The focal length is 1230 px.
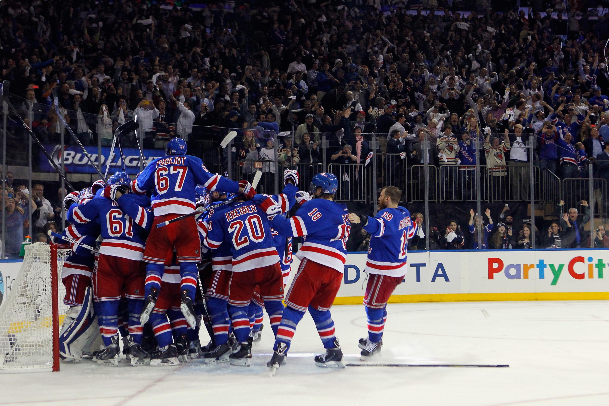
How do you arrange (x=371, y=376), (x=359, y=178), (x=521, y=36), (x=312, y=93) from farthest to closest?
(x=521, y=36)
(x=312, y=93)
(x=359, y=178)
(x=371, y=376)

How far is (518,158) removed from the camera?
17.3 metres

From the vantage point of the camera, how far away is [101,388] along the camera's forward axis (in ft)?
25.0

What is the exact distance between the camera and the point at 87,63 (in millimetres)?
21016

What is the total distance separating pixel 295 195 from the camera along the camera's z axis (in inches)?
382

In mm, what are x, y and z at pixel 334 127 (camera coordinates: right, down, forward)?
(471, -1181, 19328)

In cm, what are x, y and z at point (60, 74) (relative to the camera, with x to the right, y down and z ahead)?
(-379, -201, 1916)

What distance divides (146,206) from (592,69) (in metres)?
18.7

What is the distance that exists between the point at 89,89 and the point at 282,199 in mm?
9700

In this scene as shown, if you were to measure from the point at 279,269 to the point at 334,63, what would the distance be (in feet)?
54.0

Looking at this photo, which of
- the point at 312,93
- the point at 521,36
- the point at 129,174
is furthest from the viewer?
the point at 521,36

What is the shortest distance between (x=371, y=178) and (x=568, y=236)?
3.18m

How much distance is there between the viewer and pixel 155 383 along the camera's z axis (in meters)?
7.82

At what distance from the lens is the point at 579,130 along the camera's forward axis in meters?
21.5

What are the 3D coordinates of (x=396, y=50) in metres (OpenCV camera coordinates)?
(1.98, -3.29, 26.58)

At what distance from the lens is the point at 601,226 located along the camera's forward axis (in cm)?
1794

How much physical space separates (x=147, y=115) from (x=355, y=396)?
1135 cm

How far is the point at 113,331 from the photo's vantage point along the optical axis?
9156 millimetres

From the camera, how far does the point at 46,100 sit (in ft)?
59.5

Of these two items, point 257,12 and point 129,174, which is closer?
point 129,174

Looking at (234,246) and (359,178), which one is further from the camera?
(359,178)

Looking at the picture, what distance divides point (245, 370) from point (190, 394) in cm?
135

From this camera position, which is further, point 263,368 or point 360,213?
point 360,213
